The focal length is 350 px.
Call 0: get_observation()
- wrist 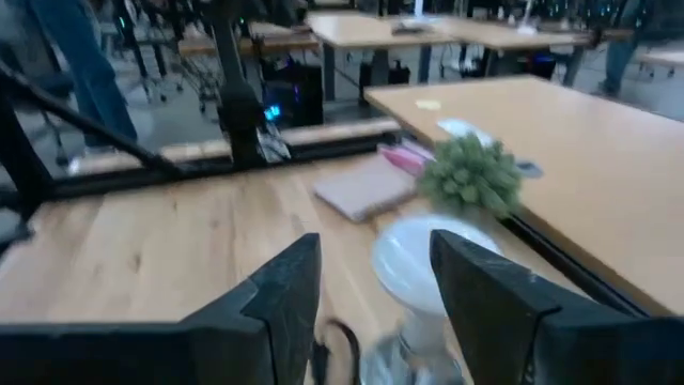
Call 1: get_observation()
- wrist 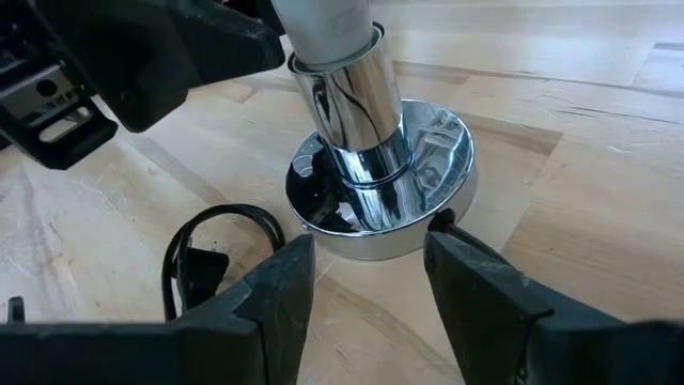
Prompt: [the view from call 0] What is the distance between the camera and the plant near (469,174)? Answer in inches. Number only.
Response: 18

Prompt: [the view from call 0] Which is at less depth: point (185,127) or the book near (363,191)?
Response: book near (363,191)

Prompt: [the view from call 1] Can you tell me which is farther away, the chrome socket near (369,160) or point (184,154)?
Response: point (184,154)

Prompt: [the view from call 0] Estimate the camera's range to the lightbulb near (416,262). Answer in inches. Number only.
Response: 9

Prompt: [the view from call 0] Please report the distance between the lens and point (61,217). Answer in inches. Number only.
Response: 22

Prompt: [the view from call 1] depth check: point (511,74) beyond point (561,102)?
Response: yes

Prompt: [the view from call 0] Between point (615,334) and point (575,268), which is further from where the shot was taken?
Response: point (575,268)

